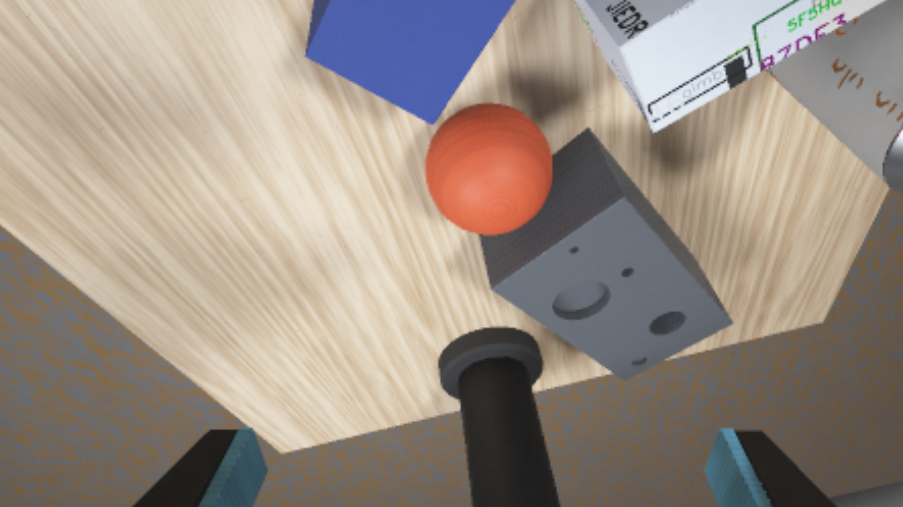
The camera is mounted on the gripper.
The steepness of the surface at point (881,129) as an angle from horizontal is 90°.
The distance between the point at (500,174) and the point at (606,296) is 4.7 in.
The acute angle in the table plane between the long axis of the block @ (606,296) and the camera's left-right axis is 47°.
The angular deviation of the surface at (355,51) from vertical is 90°.
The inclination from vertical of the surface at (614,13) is 0°.
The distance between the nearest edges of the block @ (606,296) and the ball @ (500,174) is 0.3 in.
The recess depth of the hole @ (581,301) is 0.3 in.
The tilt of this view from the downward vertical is 44°.
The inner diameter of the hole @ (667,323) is 1.0 in.
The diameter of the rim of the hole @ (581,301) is 1.4 in.
